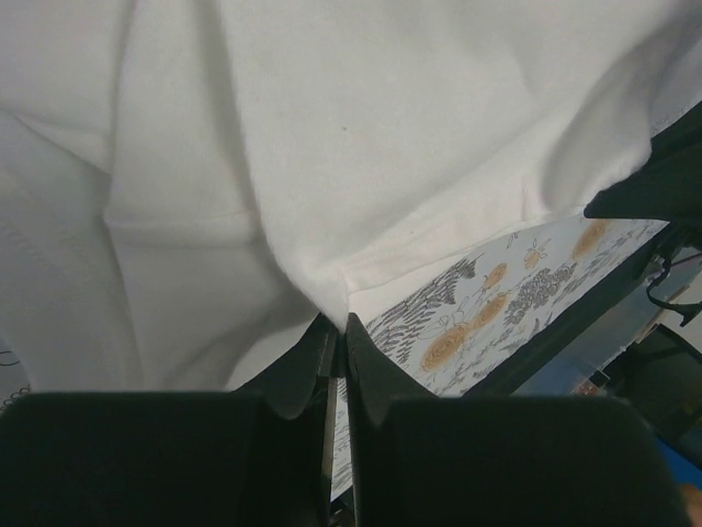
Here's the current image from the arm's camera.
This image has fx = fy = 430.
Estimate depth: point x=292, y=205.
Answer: roughly 113 millimetres
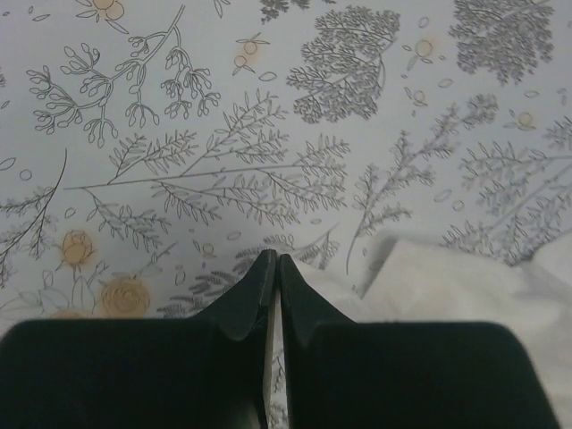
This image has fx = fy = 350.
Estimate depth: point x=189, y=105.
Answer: roughly 190 millimetres
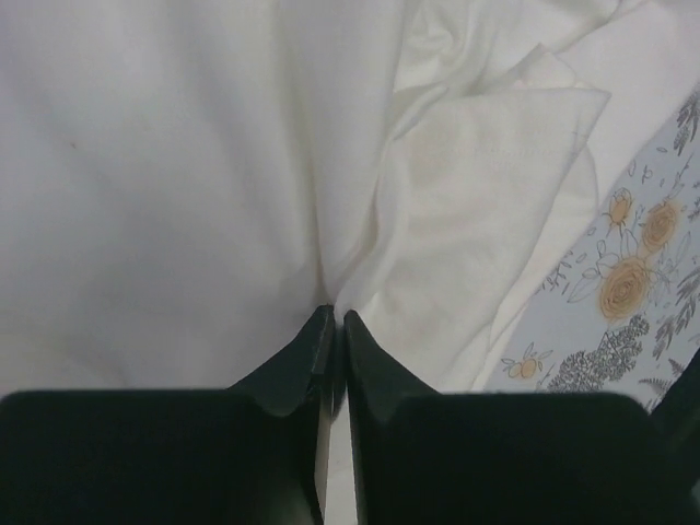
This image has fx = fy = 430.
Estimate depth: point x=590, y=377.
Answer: roughly 277 millimetres
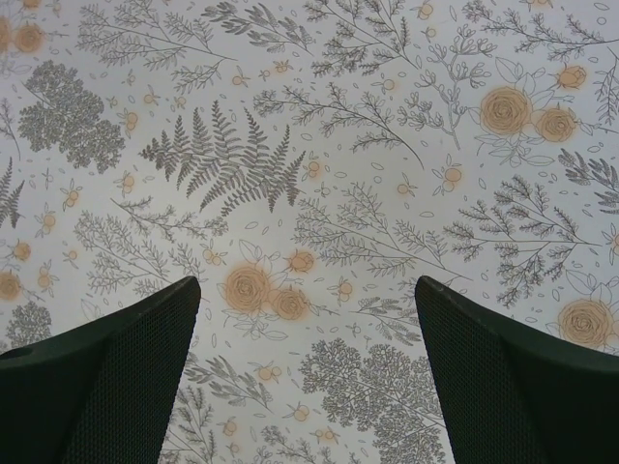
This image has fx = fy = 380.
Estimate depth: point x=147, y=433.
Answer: roughly 102 millimetres
